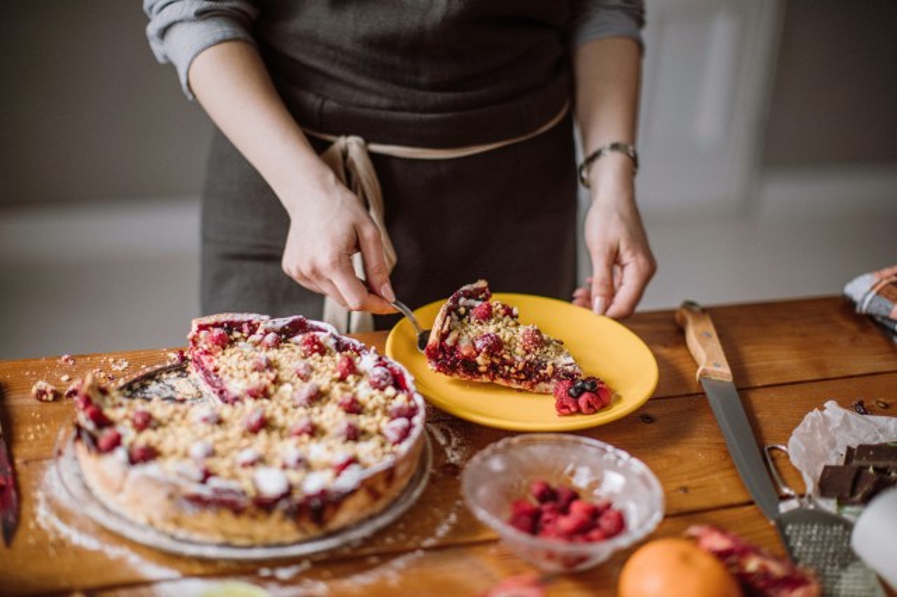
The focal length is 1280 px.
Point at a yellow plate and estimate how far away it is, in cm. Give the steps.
Position in the image: (527, 408)
Edges: (387, 355), (656, 366)
Apparent span = sqrt((656 - 387)^2 + (366 - 355)^2) = 269 px
Real span ≈ 23.1 cm
Depth = focal length * real span / apparent span = 1280 * 23.1 / 269 = 109.9 cm
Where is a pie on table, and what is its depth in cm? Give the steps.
Position in the image: (257, 435)
Edges: (77, 460), (422, 412)
Apparent span = sqrt((422 - 77)^2 + (460 - 412)^2) = 348 px
Real span ≈ 24.9 cm
Depth = focal length * real span / apparent span = 1280 * 24.9 / 348 = 91.6 cm
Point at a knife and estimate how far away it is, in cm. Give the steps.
Position in the image: (726, 405)
Edges: (687, 302), (771, 517)
Apparent span = sqrt((771 - 687)^2 + (517 - 302)^2) = 231 px
Real span ≈ 19.5 cm
Depth = focal length * real span / apparent span = 1280 * 19.5 / 231 = 108.1 cm
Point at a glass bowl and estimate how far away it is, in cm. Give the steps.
Position in the image: (568, 470)
Edges: (461, 479), (663, 508)
Apparent span = sqrt((663 - 461)^2 + (508 - 479)^2) = 204 px
Real span ≈ 15.0 cm
Depth = focal length * real span / apparent span = 1280 * 15.0 / 204 = 94.1 cm
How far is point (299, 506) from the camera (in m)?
0.874
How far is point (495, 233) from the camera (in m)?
1.357
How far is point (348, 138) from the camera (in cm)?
124.8
